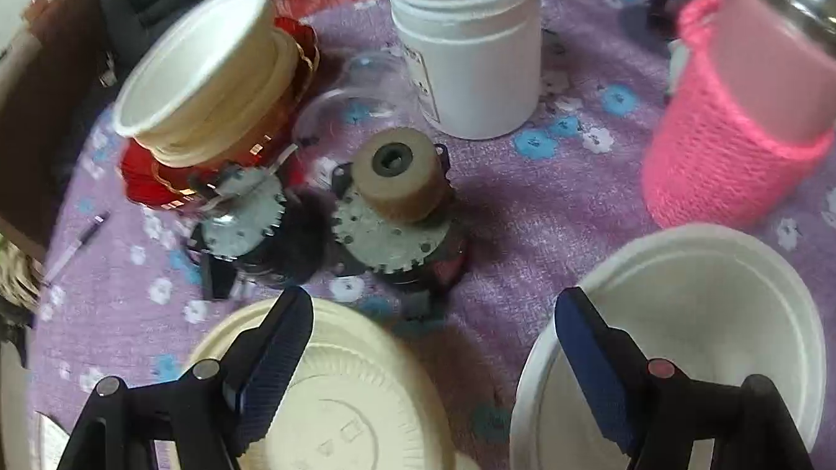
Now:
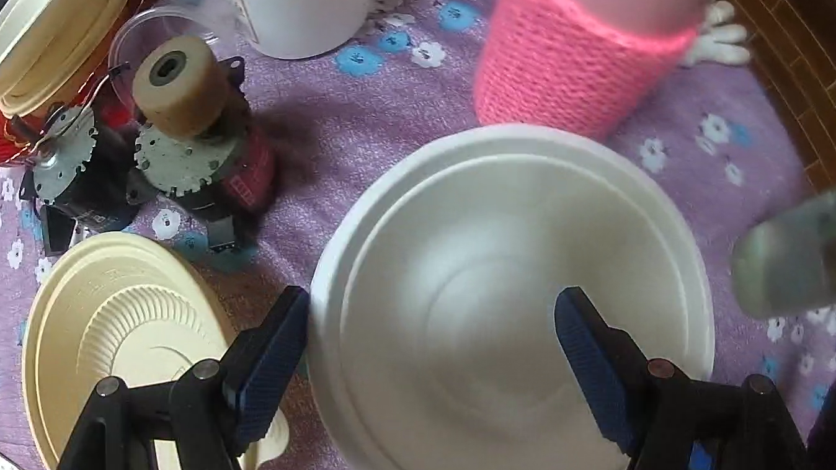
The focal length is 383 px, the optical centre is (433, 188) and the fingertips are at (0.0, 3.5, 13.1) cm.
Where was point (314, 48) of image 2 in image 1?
[494, 131]
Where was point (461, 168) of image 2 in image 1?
[652, 264]
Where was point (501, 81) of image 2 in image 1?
[674, 176]
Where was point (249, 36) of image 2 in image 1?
[430, 115]
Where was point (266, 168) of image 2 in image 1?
[462, 247]
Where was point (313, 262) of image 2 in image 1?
[500, 334]
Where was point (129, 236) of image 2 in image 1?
[325, 302]
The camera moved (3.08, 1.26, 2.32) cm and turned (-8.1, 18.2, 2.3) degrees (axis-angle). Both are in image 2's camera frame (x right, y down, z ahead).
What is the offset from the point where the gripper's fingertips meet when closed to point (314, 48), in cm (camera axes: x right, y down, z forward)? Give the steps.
Match in image 1: (494, 131)
Lens distortion: too large to triangulate
Depth: about 20.1 cm
Right of the camera: about -6.9 cm
Down from the camera: about -8.0 cm
From the fingertips = (right, down, depth) - fingertips = (-6.9, -8.0, 20.1) - (0.0, 3.5, 13.1) = (-6.9, -11.5, 7.0) cm
Between the fingers? no
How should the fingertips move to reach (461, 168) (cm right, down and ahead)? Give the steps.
Match in image 1: (652, 264)
Lens distortion: too large to triangulate
Depth: about 13.3 cm
Right of the camera = (x - centre x) * depth / focal length = (461 - 433) * 13.3 / 383 = 1.0 cm
Down from the camera = (y - centre y) * depth / focal length = (168 - 188) * 13.3 / 383 = -0.7 cm
From the fingertips = (right, down, depth) - fingertips = (1.0, -0.7, 13.3) - (0.0, 3.5, 13.1) = (1.0, -4.2, 0.2) cm
Between the fingers? no
